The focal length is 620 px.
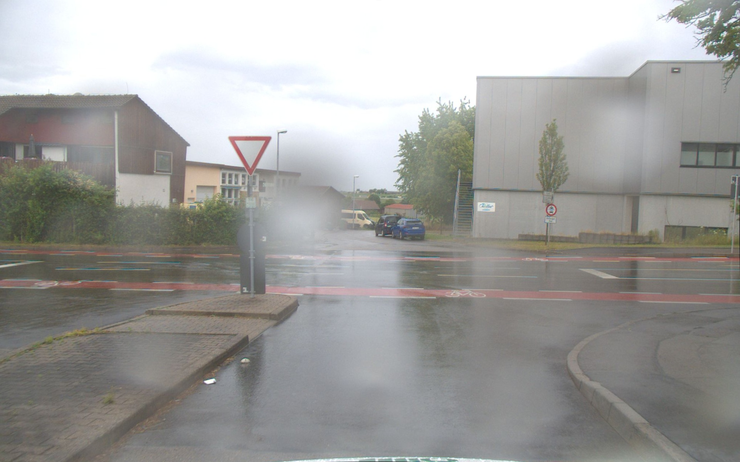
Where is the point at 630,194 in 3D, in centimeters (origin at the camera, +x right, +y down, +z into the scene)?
(1661, -205, 4062)

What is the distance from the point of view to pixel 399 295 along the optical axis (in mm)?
14594

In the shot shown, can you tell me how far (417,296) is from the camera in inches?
567

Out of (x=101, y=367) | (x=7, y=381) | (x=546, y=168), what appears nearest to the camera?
(x=7, y=381)

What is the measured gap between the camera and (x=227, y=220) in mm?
32050

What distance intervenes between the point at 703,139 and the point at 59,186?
34867mm

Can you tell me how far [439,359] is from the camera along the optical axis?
7.49 m

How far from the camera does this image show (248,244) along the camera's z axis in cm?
3296

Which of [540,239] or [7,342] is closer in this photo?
[7,342]

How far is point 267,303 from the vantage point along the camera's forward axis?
38.2 ft

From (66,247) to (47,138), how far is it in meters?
14.7

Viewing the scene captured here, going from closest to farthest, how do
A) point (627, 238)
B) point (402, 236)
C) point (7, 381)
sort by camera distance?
point (7, 381) → point (627, 238) → point (402, 236)

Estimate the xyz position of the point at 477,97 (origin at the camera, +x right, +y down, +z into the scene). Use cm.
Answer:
(707, -858, 4330)

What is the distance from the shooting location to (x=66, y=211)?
29.4 m

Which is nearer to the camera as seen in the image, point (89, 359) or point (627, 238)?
point (89, 359)

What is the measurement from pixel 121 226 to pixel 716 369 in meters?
28.2

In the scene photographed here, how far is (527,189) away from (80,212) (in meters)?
28.1

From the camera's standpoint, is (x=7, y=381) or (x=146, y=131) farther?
(x=146, y=131)

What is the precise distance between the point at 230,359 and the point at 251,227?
26783 millimetres

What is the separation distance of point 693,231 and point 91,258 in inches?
1310

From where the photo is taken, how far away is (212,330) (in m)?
8.99

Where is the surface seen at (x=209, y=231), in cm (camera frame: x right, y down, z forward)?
(-845, 20, 3152)

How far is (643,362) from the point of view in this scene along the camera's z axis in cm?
684
